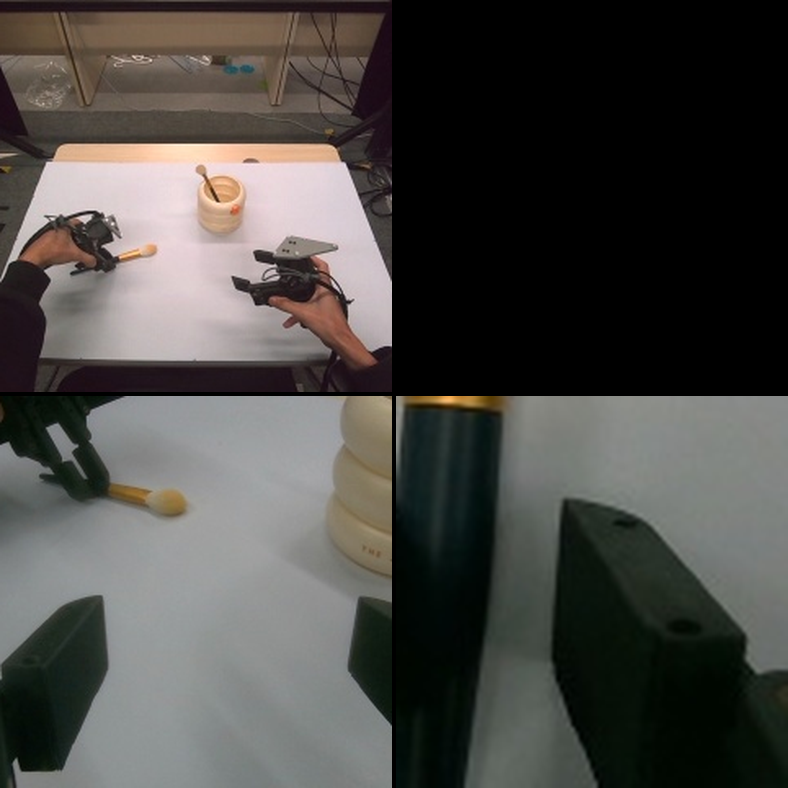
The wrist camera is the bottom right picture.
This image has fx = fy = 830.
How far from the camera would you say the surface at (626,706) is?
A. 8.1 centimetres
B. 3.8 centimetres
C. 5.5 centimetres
A.
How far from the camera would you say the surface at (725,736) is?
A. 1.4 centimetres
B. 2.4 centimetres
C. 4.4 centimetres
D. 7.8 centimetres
D.
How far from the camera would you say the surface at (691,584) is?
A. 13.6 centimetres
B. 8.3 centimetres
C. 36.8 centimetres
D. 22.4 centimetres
B.
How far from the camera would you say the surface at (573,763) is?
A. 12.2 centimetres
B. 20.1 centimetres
A.
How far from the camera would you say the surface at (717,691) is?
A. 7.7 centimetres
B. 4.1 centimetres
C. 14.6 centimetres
A.
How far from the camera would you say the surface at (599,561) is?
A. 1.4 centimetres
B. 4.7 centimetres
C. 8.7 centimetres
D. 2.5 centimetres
C.
